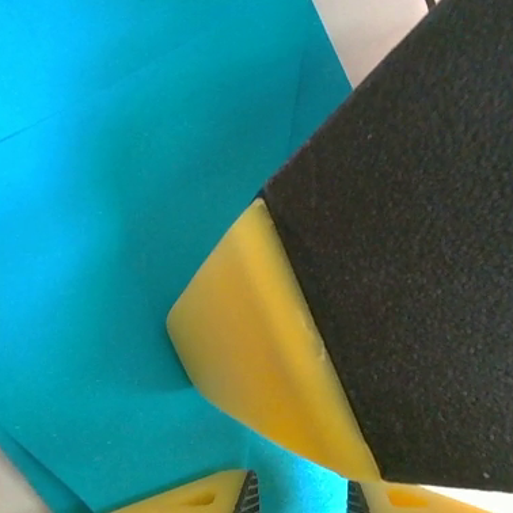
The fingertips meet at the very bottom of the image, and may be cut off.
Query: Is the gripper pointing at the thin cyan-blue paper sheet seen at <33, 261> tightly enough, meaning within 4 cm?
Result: no
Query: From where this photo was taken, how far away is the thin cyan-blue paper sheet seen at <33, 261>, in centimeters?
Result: Seen from the camera, the thin cyan-blue paper sheet seen at <33, 261> lies at a depth of 7.8 cm.
